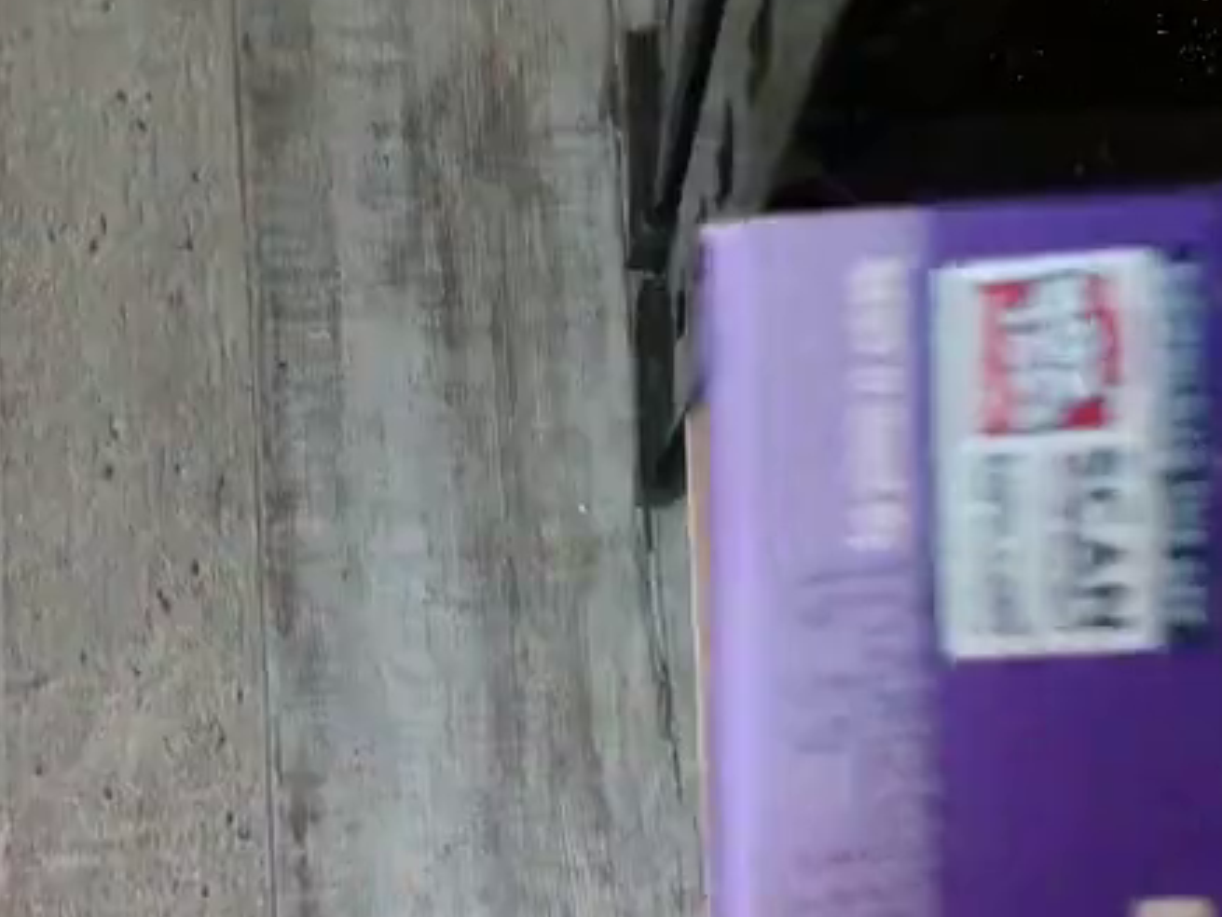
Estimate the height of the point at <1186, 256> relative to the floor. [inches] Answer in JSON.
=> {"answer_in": 10.8}
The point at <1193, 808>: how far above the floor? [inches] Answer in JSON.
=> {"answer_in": 10.7}
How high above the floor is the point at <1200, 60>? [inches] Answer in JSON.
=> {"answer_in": 5.3}
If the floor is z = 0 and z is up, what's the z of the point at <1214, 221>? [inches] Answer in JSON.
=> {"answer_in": 10.8}
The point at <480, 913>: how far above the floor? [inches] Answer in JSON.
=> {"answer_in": 0.0}
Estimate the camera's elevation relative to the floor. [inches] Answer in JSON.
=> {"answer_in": 14.8}
